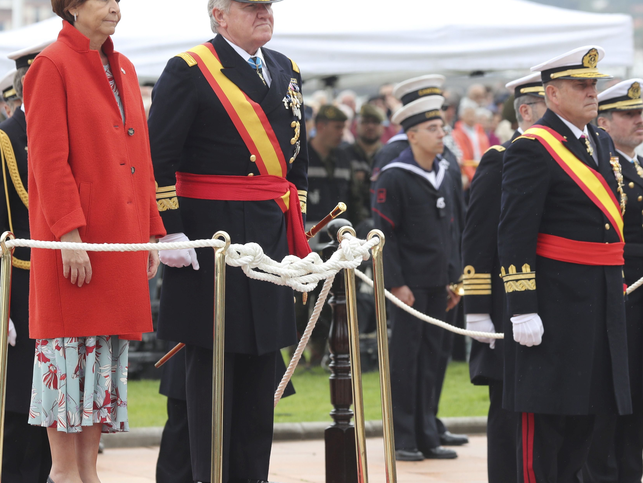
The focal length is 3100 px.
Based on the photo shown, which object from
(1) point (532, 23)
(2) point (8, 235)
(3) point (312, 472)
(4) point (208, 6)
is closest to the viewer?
(2) point (8, 235)

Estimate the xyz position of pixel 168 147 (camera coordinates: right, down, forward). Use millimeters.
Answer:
(-558, -344, 11323)

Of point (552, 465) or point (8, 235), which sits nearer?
point (8, 235)

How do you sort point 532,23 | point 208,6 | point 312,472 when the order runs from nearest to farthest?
point 208,6 < point 312,472 < point 532,23

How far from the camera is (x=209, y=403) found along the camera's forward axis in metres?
11.3

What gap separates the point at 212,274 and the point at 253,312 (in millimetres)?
215

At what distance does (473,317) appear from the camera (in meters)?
14.7

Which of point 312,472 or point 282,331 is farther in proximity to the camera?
point 312,472

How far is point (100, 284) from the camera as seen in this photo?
10484 mm

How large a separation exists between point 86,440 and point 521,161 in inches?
119

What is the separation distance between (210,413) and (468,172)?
19.2m

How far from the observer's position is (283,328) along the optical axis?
11458mm

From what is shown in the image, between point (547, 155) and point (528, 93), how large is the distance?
8.83ft

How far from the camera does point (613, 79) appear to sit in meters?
15.5

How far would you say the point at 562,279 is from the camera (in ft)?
42.7

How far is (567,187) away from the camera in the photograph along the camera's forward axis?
13030 mm

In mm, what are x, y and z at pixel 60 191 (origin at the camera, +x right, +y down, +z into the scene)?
(-865, -167, 10282)

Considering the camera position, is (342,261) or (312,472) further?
(312,472)

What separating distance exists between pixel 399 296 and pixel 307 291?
805 cm

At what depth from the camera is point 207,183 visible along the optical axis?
37.6 ft

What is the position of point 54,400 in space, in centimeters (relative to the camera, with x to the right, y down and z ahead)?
(-90, 54, 1053)

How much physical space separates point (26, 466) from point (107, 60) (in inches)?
95.5

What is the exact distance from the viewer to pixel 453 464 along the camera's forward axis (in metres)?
18.7
